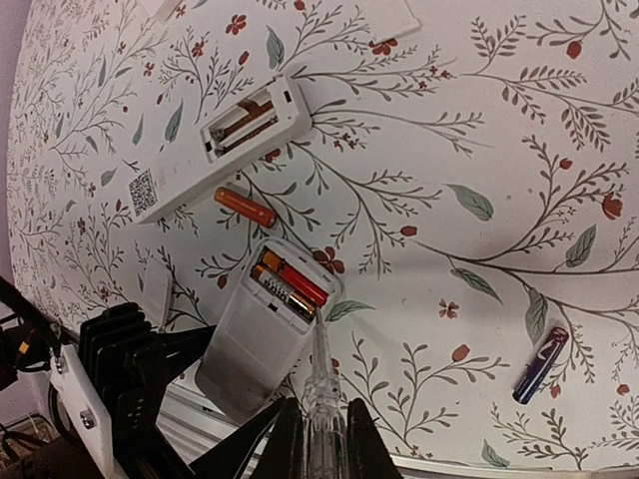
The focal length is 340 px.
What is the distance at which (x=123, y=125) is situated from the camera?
252 millimetres

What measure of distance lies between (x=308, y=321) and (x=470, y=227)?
98 millimetres

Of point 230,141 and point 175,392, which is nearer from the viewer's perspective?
point 230,141

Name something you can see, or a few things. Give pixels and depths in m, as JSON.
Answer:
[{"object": "dark purple battery", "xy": [539, 364], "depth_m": 0.137}]

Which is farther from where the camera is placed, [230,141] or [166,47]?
[166,47]

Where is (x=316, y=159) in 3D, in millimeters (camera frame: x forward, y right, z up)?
(183, -3, 43)

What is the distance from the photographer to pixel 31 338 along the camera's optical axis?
13.84 inches

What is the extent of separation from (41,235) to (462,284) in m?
0.492

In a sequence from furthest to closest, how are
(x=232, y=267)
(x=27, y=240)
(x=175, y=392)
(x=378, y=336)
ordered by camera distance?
1. (x=27, y=240)
2. (x=175, y=392)
3. (x=232, y=267)
4. (x=378, y=336)

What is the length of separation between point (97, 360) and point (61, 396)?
54mm

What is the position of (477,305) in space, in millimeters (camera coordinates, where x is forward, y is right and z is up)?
(156, 78, -34)

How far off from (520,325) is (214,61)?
0.807ft

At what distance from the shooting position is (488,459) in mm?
158

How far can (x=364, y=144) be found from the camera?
0.560ft

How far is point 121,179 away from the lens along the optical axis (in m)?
0.258

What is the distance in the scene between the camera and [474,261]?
0.155 meters

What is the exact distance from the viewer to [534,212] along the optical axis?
140 millimetres

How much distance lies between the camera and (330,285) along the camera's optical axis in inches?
7.20
